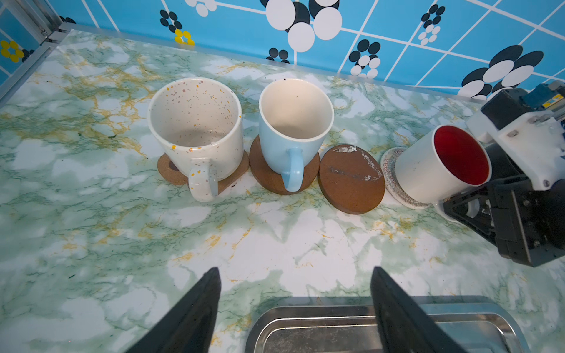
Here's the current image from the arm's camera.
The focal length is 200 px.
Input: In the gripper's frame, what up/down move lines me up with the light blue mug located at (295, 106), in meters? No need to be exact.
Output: 0.04 m up
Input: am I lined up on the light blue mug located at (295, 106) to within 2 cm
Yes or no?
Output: no
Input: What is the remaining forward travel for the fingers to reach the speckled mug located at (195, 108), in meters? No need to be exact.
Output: 0.19 m
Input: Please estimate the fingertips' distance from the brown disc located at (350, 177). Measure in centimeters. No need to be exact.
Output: 23 cm
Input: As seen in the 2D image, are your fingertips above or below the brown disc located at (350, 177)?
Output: below
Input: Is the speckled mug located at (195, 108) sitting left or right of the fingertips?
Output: left
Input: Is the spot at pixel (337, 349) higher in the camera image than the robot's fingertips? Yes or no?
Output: no
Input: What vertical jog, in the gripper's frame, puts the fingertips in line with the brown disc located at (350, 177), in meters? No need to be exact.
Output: 0.07 m down
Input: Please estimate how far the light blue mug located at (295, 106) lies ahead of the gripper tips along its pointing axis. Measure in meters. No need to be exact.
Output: 0.20 m
